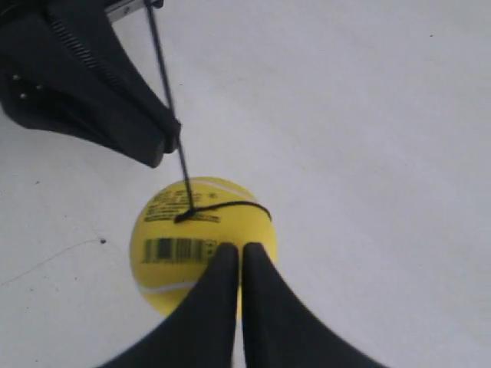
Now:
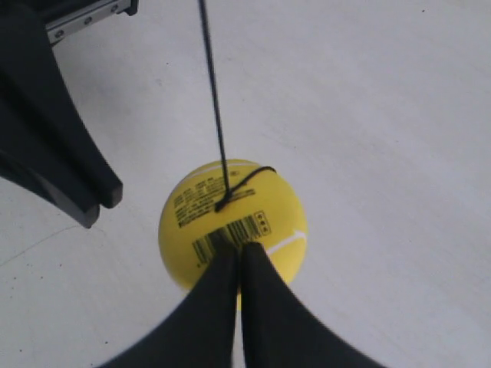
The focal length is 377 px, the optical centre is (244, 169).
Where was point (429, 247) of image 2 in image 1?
[433, 267]
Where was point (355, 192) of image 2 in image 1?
[361, 211]
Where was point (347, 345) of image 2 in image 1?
on the gripper
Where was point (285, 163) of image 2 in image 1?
[293, 182]
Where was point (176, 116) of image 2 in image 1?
[187, 134]
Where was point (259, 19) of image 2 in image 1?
[269, 41]
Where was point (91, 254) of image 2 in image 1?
[105, 268]
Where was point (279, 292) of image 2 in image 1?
on the gripper
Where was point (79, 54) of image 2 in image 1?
hidden
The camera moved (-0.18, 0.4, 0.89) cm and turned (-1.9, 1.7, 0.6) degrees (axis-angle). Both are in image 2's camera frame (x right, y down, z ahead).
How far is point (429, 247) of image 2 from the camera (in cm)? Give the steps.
In image 1: (433, 267)
Lens distortion: small
Corrected for the turn = (433, 267) rotated by (1.9, -1.7, -0.6) degrees = (419, 251)
Disparity in x = 419 - 429 = -10 px
Pixels from centre = 419 - 244 = 175 px
Depth = (focal length * move right - pixels from centre * move ahead) / disparity = (377 * (-0.18) - 175 * 0.89) / (-10) = (-67.86 - 155.75) / (-10) = -223.61 / (-10) = 22.4 cm
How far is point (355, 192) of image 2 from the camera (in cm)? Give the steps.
In image 1: (361, 211)
Lens distortion: small
Corrected for the turn = (361, 211) rotated by (1.9, -1.7, -0.6) degrees = (349, 197)
Disparity in x = 349 - 355 = -6 px, too small to triangulate
Depth: about 25.0 cm
